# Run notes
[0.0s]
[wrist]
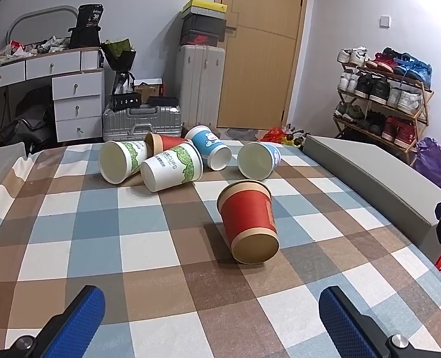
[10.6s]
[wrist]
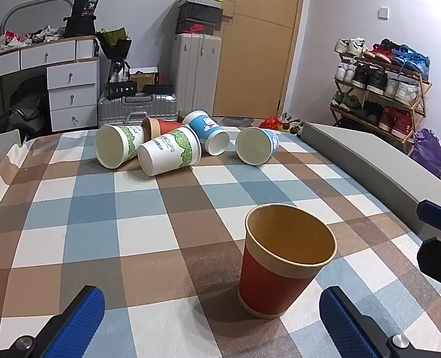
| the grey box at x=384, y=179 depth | 44.5 cm |
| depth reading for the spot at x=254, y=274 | 17.4 cm |
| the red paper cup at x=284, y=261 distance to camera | 15.1 cm |
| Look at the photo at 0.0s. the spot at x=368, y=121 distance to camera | 143.0 cm |
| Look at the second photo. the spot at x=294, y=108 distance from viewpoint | 247.5 cm |
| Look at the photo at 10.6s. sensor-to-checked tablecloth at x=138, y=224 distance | 28.5 cm |
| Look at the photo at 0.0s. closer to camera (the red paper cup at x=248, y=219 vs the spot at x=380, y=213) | The red paper cup at x=248, y=219 |
